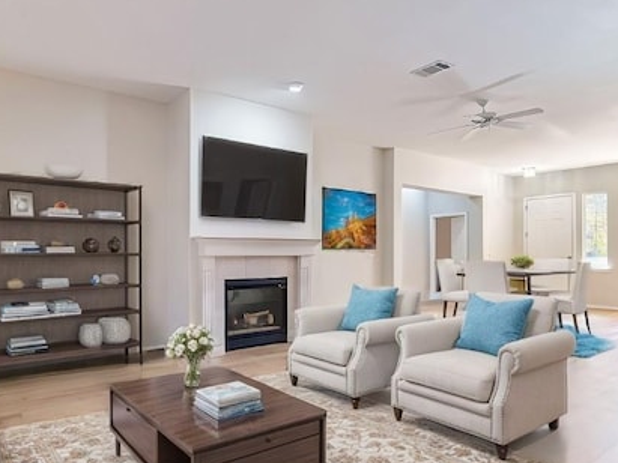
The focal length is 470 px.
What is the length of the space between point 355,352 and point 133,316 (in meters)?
2.61

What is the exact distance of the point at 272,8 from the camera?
129 inches

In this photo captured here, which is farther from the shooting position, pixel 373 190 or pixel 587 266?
pixel 373 190

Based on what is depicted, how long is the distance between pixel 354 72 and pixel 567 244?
688 centimetres

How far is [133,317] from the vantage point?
15.6 ft

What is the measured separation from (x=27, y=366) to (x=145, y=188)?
216 cm

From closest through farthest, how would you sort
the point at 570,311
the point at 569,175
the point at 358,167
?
the point at 570,311
the point at 358,167
the point at 569,175

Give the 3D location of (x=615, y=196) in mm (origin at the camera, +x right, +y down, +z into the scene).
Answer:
(5344, -585, 9129)

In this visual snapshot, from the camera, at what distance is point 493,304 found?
3254 millimetres

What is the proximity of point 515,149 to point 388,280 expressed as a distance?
286cm

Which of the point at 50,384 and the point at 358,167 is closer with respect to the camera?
the point at 50,384

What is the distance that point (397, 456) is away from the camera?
2583 millimetres

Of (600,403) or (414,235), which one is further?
(414,235)

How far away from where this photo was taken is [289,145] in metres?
5.71

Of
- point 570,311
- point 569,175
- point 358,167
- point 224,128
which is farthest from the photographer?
point 569,175

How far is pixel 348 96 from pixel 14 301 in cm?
395

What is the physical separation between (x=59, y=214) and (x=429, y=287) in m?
7.68

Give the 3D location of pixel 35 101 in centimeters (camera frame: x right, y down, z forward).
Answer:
(-261, -124, 422)

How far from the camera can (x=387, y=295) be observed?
380 cm

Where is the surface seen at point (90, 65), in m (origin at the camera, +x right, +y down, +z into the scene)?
(-1.95, -1.48, 4.03)

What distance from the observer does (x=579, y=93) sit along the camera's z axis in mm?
5354

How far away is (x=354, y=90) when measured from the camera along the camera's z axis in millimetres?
5011

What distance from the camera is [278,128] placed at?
221 inches
